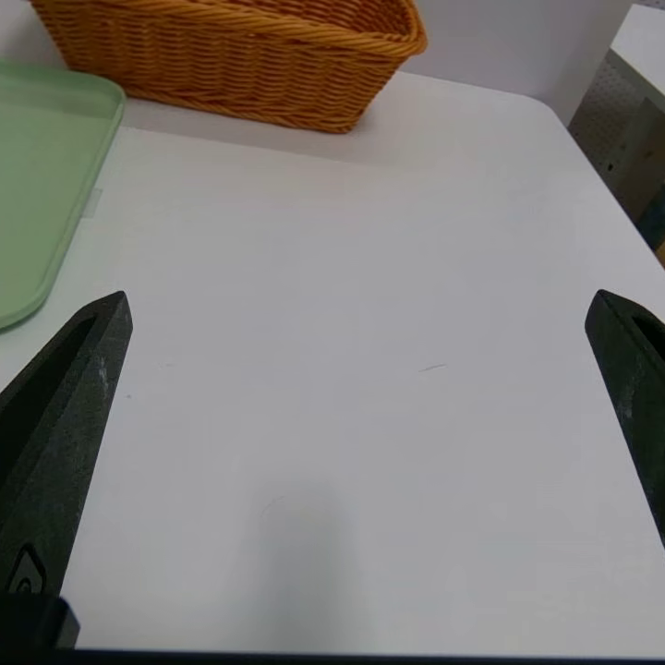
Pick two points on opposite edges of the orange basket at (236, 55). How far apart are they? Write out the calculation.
Physical size ≈ 24.3 cm
Opposite edges: (68, 66), (399, 66)
Size in pixels = 399 - 68 = 331 px
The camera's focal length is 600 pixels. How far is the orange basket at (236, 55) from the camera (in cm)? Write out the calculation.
Distance = focal length · physical size / size in pixels = 600 · 24.3 / 331 = 44.0 cm
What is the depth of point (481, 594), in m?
0.233
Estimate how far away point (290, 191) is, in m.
0.408
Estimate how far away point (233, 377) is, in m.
0.286
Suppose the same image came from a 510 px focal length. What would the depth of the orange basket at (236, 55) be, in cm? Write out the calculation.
Distance = focal length · physical size / size in pixels = 510 · 24.3 / 331 = 37.4 cm
